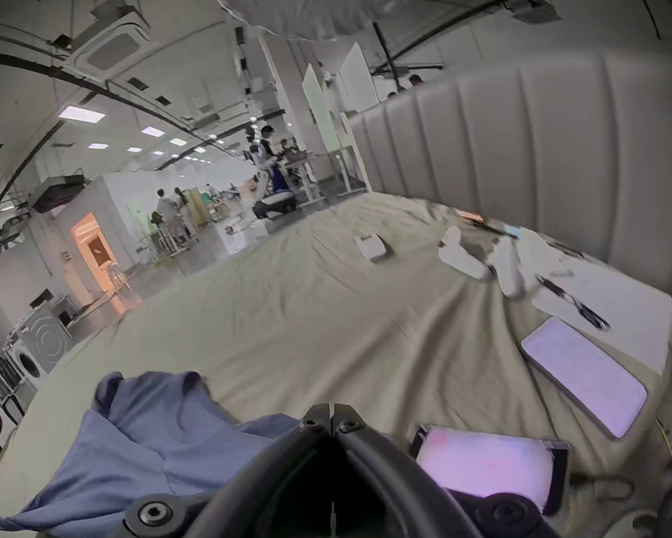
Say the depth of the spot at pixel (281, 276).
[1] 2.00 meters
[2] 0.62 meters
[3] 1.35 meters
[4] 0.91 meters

2

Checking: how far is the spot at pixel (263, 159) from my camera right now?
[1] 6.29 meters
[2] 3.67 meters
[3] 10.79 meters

2

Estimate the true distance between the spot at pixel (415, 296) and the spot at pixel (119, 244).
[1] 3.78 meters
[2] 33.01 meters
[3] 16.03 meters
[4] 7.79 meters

4

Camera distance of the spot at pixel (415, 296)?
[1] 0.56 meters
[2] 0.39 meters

2

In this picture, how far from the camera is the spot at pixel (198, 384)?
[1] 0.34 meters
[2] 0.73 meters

1

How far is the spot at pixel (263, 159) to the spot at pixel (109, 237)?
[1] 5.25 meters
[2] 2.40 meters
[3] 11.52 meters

1

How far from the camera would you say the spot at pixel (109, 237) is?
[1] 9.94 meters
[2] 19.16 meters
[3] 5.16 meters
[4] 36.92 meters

3

